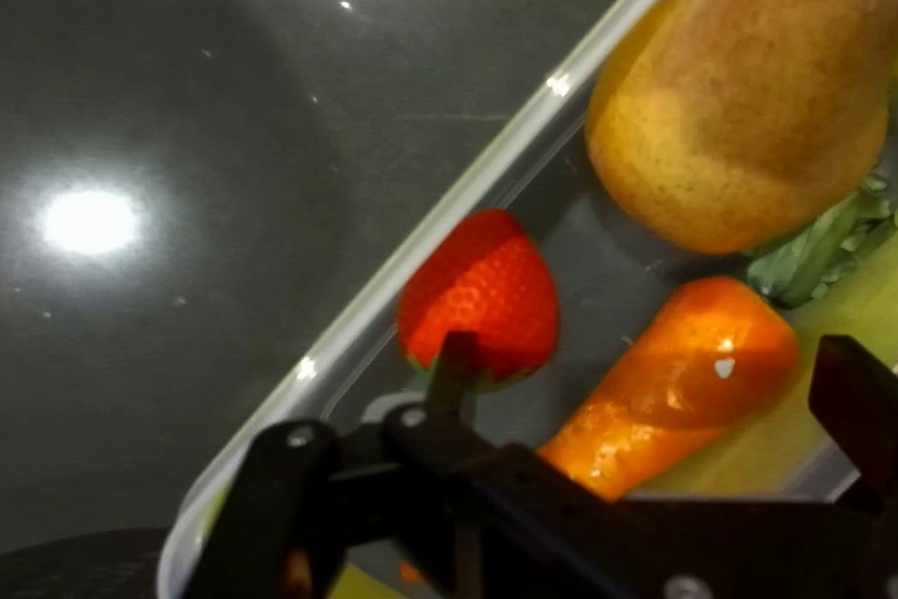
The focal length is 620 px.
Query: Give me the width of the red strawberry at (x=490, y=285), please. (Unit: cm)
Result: 4.2
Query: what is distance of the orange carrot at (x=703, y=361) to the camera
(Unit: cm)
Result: 17.1
